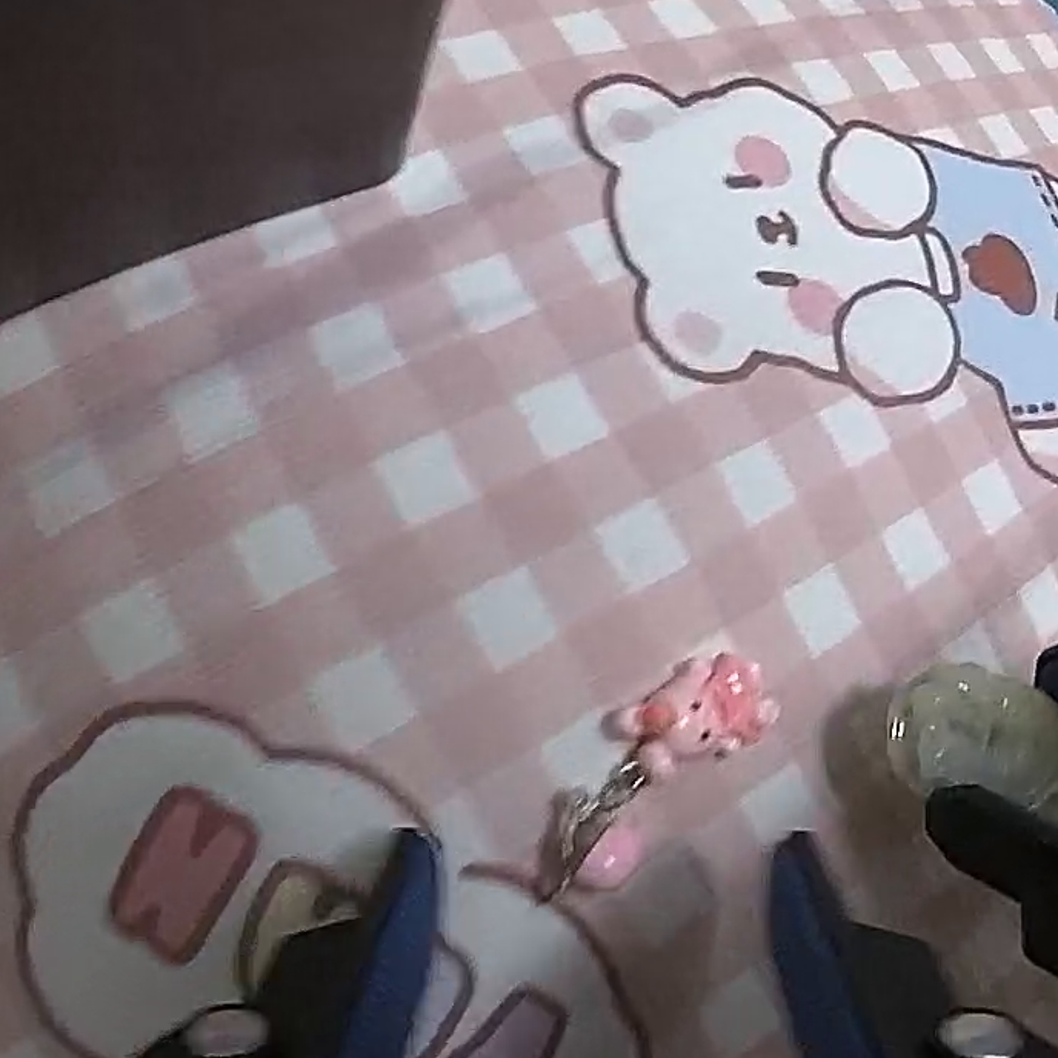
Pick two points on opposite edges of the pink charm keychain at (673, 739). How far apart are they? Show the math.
Actual size ≈ 4.3 cm
Edges: (552, 868), (747, 662)
Size in the image = √((747 − 552)² + (868 − 662)²) = 284 px
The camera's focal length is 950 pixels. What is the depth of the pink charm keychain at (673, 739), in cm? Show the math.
Depth = focal length × actual size / size in the image = 950 × 4.3 / 284 = 14.4 cm
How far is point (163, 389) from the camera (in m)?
0.127
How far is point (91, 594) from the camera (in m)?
0.119
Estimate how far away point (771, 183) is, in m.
0.169
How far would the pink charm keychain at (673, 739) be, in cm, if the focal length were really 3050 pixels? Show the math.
Depth = focal length × actual size / size in the image = 3050 × 4.3 / 284 = 46.2 cm
